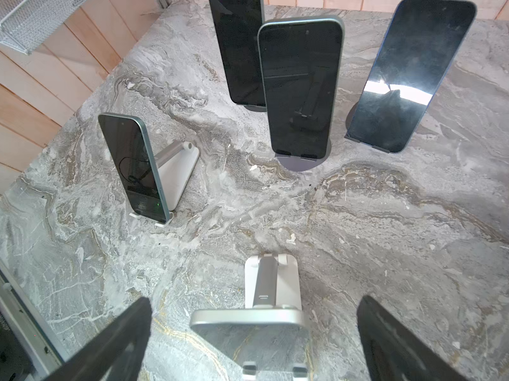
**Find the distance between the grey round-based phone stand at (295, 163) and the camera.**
32.0 cm

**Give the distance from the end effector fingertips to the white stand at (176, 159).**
31.5 cm

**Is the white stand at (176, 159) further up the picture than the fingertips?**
yes

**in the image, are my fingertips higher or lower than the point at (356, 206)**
lower

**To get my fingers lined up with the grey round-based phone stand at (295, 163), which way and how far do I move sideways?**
6.6 cm to the right

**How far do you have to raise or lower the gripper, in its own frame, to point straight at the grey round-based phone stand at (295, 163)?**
2.7 cm down

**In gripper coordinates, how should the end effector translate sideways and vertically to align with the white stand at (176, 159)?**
12.8 cm to the left, then 3.8 cm down

